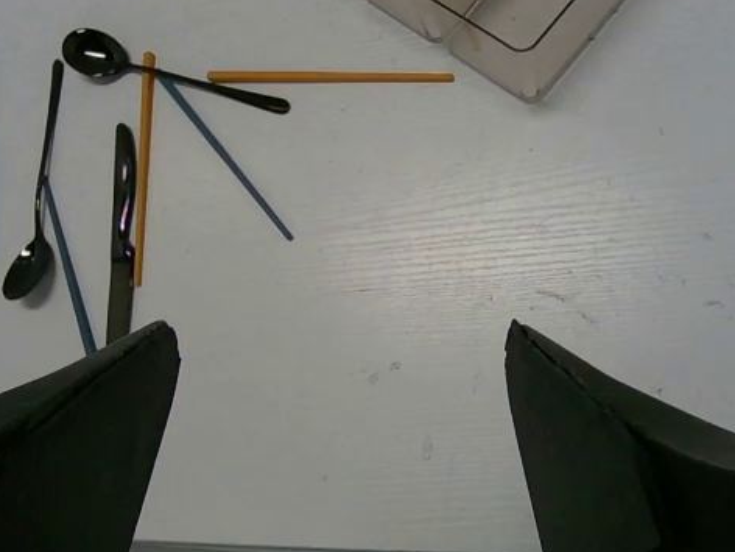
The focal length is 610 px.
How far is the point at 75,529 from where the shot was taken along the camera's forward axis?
0.098 meters

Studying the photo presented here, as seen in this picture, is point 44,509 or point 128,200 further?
point 128,200

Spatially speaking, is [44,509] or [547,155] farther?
[547,155]

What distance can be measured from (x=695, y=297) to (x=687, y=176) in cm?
6.8

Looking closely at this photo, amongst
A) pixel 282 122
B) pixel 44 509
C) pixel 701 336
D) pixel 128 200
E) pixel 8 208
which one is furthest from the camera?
pixel 8 208

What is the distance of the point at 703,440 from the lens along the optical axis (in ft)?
0.262

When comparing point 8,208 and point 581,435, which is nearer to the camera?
point 581,435

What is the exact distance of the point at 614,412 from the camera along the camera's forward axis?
91mm

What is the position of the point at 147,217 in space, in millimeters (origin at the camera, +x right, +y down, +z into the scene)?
(-166, -44, 458)

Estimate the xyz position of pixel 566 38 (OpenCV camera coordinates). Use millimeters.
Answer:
(112, -133, 340)

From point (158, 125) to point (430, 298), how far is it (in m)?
0.258

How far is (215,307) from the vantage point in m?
0.425

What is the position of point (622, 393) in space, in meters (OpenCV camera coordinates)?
(0.042, 0.019, 0.099)

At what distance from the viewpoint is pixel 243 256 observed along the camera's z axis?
0.425m

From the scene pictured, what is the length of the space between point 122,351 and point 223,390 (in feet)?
0.993

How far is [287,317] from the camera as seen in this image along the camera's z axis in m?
0.406

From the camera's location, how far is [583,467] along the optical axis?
0.098 m

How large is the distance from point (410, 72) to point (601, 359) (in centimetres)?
22.0

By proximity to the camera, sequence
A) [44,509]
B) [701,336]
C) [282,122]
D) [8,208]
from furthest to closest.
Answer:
[8,208] > [282,122] > [701,336] > [44,509]

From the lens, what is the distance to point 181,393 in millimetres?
422

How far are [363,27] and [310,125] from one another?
7.9cm

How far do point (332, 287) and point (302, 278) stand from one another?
2.3 centimetres

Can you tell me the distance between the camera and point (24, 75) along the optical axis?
0.528 metres
